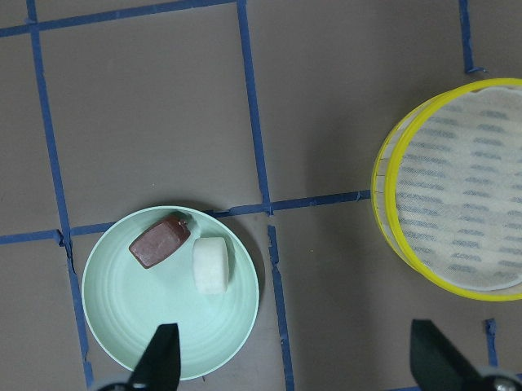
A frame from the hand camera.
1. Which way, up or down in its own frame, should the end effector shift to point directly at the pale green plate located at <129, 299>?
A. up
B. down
B
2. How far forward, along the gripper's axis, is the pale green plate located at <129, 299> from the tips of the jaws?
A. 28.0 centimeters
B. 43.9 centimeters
A
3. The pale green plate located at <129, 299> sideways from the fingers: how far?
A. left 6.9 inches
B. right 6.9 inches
A
